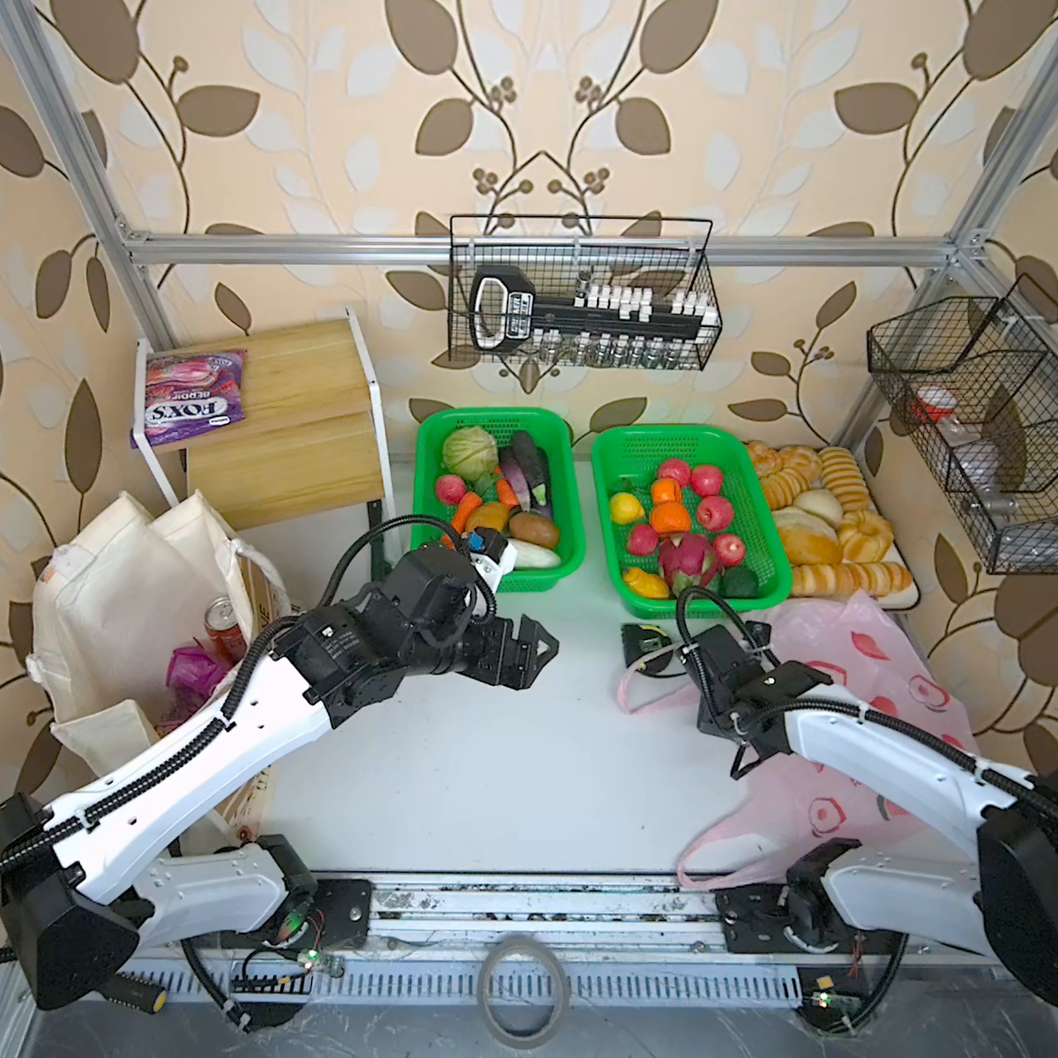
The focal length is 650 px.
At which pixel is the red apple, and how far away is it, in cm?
(716, 515), 106.8 cm
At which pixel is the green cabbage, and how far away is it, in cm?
(471, 450), 111.7 cm
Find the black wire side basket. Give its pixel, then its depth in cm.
(1054, 462), 73.8 cm
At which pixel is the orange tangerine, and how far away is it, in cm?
(670, 517), 106.2 cm
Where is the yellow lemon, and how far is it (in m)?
(625, 509), 1.091 m
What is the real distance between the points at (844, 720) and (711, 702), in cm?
14.9
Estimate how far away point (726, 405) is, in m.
1.170
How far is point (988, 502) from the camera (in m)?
0.735
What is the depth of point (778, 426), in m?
1.200
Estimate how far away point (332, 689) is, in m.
0.471
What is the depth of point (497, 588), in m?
0.637
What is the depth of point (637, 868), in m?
0.787
